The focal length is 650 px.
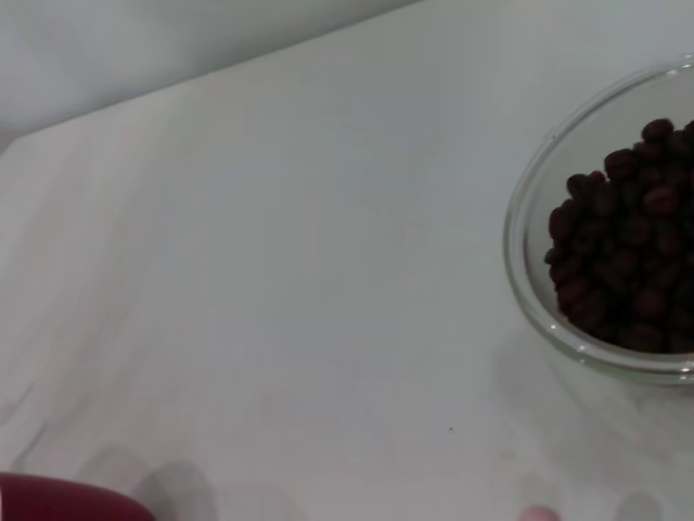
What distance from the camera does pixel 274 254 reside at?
366 mm

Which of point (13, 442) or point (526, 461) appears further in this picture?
point (13, 442)

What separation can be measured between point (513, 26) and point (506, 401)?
7.83 inches

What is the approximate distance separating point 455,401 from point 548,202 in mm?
100

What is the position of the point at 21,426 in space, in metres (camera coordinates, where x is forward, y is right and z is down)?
(0.445, -0.223, 0.110)

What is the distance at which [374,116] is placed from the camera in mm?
373

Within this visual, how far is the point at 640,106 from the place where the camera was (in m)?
0.176

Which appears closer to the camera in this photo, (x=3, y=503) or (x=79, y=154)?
(x=3, y=503)

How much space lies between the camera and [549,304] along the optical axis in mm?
164

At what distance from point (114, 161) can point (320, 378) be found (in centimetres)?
36.3

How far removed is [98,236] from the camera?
1.701ft

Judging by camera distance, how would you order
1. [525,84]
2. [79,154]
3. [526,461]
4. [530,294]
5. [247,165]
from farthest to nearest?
[79,154], [247,165], [525,84], [526,461], [530,294]

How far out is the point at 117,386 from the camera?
0.396 m

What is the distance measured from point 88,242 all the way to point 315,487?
1.106 ft

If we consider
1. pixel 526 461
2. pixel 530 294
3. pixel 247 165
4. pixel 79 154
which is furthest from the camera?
pixel 79 154

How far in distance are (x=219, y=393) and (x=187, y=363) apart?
4.0cm

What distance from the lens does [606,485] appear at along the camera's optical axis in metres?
0.204

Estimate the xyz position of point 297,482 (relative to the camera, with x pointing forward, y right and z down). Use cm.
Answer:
(27.8, -2.4, 9.3)

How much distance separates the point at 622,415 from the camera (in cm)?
21.1

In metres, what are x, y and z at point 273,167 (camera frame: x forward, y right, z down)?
(0.411, -0.051, -0.059)

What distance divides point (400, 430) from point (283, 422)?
0.065 metres

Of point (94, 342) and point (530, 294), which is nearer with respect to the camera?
point (530, 294)

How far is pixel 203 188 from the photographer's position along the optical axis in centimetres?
45.3
